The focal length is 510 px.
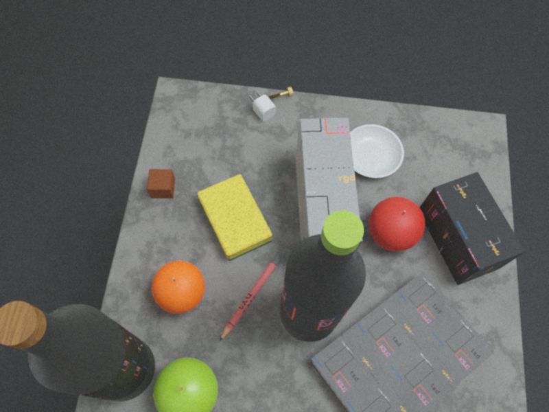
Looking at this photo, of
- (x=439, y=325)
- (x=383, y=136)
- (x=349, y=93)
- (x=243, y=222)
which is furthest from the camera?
(x=349, y=93)

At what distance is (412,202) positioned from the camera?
25.92 inches

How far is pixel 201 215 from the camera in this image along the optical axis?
70.7cm

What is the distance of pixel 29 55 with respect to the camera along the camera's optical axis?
164.2 centimetres

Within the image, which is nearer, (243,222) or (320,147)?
(320,147)

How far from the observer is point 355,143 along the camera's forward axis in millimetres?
751

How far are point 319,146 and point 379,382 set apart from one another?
0.947ft

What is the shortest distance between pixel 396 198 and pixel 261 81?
105.5cm

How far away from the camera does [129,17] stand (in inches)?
67.40

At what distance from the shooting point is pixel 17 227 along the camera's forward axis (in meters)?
1.414

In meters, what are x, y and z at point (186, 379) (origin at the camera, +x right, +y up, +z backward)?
(-0.096, -0.189, -0.561)

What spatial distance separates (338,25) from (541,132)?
0.724 metres

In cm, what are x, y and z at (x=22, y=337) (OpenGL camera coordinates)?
(-16.9, -8.8, -34.6)

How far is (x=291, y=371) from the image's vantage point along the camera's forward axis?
2.064 ft

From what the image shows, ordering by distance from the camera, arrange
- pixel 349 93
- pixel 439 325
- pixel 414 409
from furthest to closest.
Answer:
pixel 349 93, pixel 439 325, pixel 414 409

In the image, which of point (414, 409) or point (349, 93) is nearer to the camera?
point (414, 409)

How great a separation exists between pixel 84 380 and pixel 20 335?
0.355 ft

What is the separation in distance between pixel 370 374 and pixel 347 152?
266 millimetres

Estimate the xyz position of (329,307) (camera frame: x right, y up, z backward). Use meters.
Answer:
(0.050, -0.093, -0.469)

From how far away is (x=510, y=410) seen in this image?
2.024ft

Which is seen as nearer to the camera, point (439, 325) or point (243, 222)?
point (439, 325)

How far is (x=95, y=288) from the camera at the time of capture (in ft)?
4.440

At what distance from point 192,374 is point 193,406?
1.31 inches
